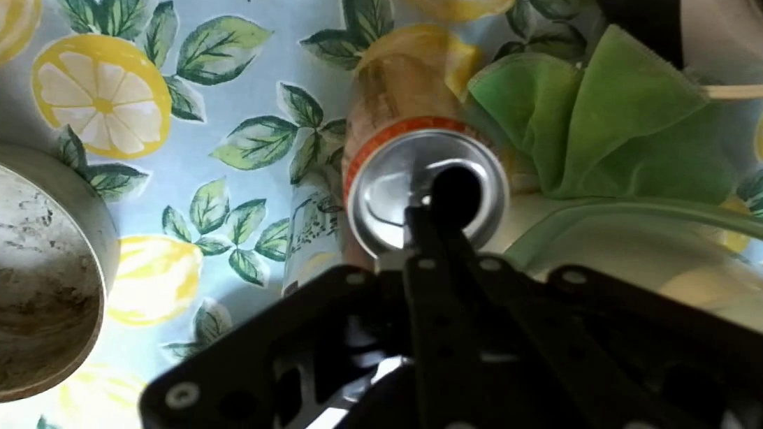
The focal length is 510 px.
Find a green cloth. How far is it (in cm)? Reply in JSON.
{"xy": [611, 124], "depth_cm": 27.8}
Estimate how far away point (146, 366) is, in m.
0.375
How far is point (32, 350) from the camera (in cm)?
34.3
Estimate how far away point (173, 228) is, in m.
0.336
